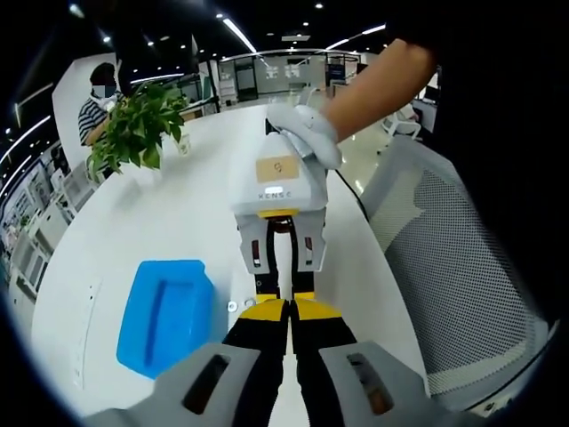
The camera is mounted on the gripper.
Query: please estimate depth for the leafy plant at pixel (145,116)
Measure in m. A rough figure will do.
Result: It's roughly 0.36m from the lens.
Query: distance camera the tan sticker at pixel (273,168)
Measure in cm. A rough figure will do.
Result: I'd estimate 11cm.
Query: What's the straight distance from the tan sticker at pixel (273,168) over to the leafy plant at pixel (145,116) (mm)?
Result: Around 525mm, point to point.
